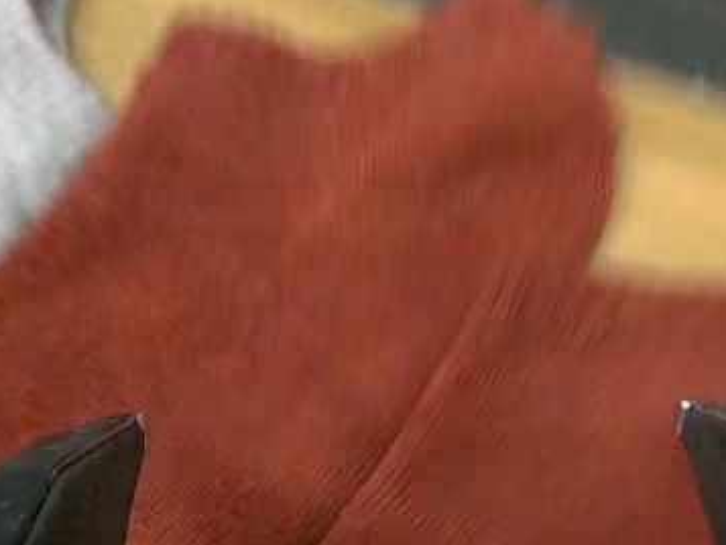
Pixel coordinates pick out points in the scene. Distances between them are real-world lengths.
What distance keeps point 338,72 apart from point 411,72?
0.01 metres

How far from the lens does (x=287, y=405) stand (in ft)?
0.42

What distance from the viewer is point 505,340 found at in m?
0.13

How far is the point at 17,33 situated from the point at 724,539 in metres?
0.17

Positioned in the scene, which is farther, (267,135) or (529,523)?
(267,135)

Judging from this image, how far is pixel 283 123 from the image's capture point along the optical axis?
164 mm

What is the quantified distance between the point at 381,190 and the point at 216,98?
4.2cm

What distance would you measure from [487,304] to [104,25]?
0.12m

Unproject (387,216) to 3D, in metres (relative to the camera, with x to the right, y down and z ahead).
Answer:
(0.004, -0.010, 0.147)

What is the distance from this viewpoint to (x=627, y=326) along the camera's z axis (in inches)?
5.40

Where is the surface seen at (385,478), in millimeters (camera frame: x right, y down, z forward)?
(3, 32, 121)

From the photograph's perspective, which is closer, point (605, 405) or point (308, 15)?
point (605, 405)

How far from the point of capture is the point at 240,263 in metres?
0.15

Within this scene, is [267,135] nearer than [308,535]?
No

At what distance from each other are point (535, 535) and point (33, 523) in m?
0.08

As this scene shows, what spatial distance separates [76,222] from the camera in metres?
0.15

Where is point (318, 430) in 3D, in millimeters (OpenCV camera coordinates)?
(-7, 25, 124)

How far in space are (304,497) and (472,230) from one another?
0.186 feet

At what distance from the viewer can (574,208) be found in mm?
149

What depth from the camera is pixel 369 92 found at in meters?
0.17

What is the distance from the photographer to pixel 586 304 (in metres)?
0.14
